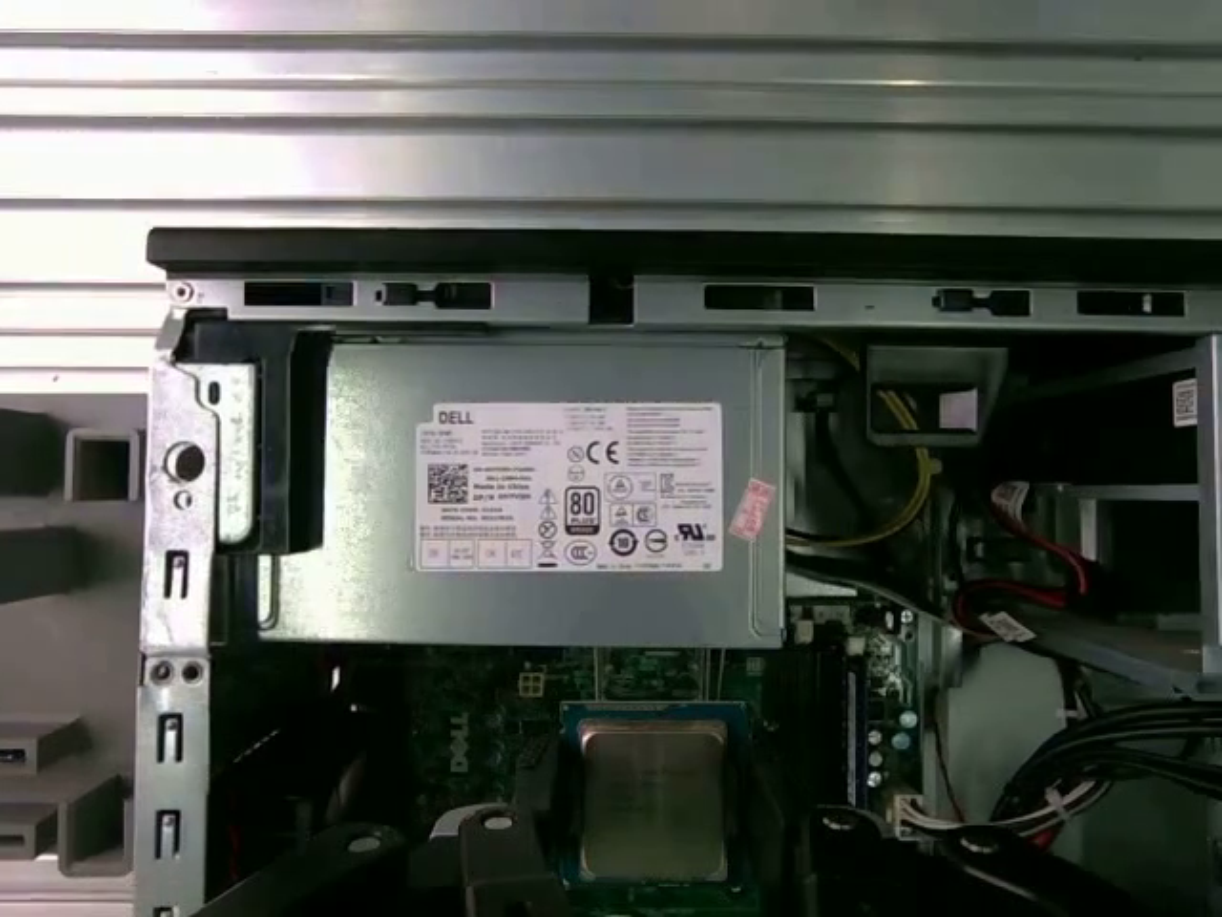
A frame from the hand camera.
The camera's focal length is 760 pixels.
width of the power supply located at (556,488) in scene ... 7.9 centimetres.
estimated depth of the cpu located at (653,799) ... 15.0 centimetres.
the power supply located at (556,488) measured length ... 11.6 centimetres.
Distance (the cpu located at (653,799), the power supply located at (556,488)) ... 7.7 centimetres.
